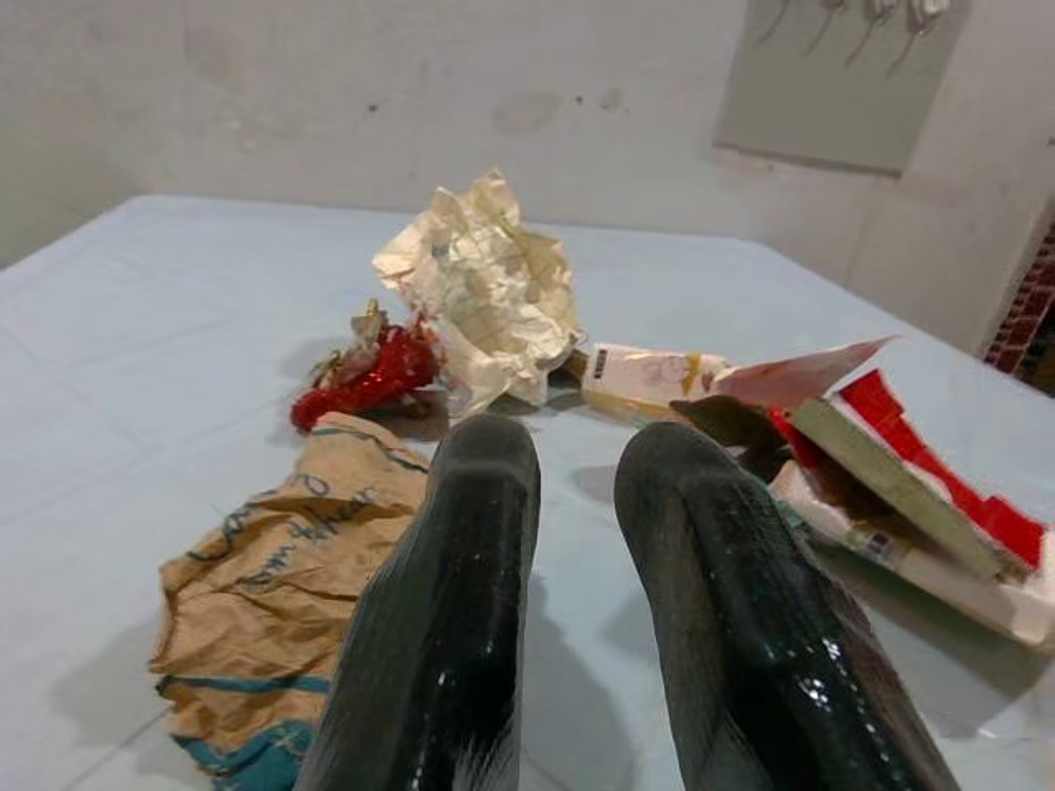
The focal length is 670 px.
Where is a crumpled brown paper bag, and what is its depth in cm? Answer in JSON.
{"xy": [272, 584], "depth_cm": 17.4}
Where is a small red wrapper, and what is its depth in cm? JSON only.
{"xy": [368, 378], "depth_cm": 30.8}
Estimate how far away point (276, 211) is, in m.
0.811
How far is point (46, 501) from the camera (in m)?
0.249
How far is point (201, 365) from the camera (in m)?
0.368
